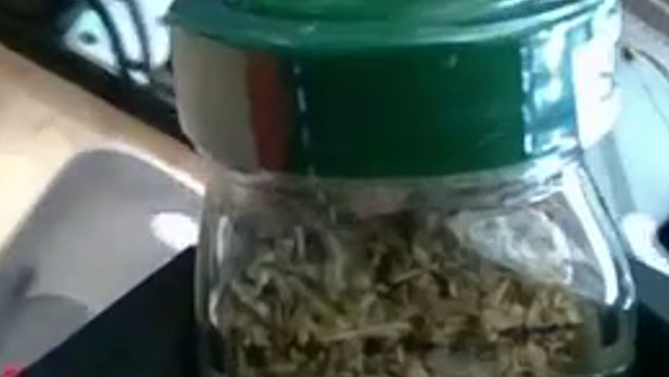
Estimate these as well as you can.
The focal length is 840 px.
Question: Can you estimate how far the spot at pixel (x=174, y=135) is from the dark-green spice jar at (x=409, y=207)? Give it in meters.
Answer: The direct distance between the dark-green spice jar at (x=409, y=207) and the spot at pixel (x=174, y=135) works out to 0.443 m.

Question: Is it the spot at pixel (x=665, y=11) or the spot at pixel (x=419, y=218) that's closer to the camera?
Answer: Of the spot at pixel (x=665, y=11) and the spot at pixel (x=419, y=218), the one in front from the camera's view is the spot at pixel (x=419, y=218).

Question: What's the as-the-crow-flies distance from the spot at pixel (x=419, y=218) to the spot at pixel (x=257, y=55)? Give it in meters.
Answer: As the crow flies, the spot at pixel (x=419, y=218) to the spot at pixel (x=257, y=55) is 0.021 m.

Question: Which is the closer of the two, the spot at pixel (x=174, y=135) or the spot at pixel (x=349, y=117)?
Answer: For the spot at pixel (x=174, y=135) versus the spot at pixel (x=349, y=117), closer to the camera is the spot at pixel (x=349, y=117).

